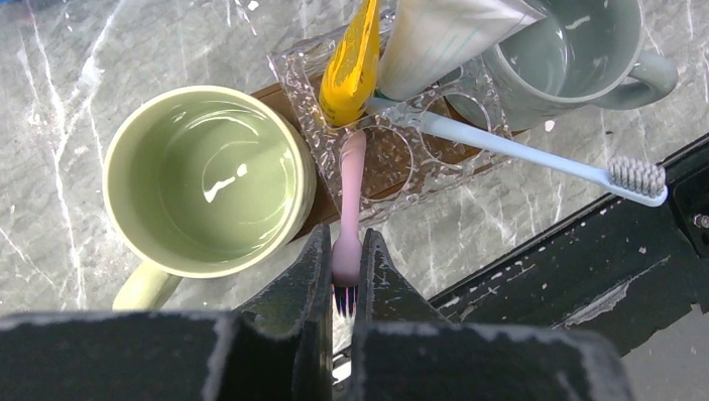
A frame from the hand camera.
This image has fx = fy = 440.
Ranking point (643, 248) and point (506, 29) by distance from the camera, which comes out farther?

Point (643, 248).

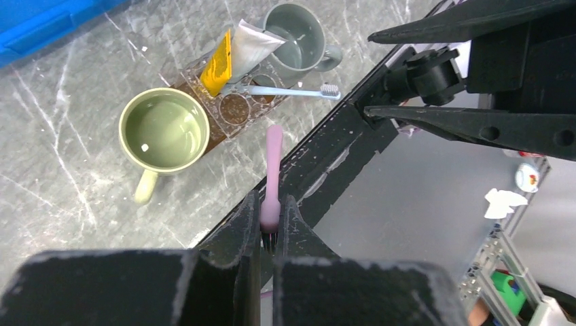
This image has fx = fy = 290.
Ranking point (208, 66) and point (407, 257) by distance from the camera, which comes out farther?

Point (407, 257).

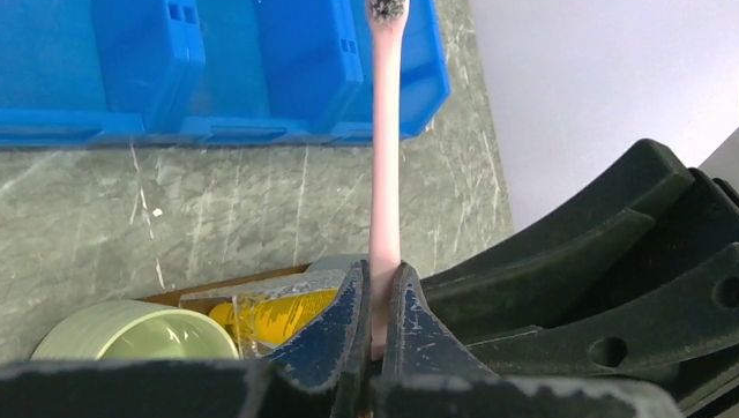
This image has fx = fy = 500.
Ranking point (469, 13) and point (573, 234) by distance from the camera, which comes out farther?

Point (469, 13).

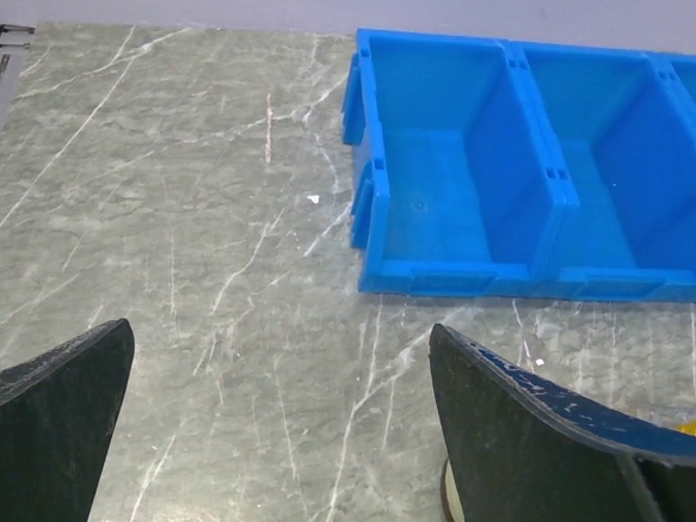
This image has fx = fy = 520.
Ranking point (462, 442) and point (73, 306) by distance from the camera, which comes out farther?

Point (73, 306).

